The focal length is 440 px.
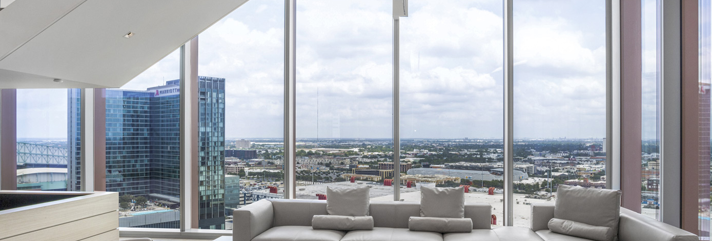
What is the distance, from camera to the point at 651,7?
171 inches

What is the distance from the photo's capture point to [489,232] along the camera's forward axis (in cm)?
425

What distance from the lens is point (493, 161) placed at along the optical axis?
5.33 meters

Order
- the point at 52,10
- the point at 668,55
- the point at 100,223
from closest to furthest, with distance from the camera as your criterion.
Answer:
the point at 52,10 → the point at 668,55 → the point at 100,223

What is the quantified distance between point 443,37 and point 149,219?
14.6 ft

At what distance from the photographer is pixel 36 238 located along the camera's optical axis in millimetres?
4261

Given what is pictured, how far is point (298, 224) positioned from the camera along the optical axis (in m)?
4.73

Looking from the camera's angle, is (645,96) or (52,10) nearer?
(52,10)

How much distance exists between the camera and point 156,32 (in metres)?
4.21

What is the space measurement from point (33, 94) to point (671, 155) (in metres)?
7.41

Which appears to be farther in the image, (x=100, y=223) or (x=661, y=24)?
(x=100, y=223)

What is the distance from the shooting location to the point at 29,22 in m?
3.28

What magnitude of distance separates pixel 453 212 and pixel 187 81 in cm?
369

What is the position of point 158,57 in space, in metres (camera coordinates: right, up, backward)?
(-2.06, 0.66, -4.72)

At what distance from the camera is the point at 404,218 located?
4660 mm

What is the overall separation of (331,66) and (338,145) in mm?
1000

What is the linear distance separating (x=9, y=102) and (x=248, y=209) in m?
3.99

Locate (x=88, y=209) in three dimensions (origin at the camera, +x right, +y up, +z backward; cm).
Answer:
(-286, -96, -485)

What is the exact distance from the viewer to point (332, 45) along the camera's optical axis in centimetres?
554

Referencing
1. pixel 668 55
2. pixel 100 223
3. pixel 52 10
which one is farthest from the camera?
pixel 100 223

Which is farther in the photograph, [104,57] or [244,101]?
[244,101]

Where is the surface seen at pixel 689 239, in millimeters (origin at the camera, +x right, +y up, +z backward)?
(2385, -848, -3010)

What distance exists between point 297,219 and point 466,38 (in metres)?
2.93
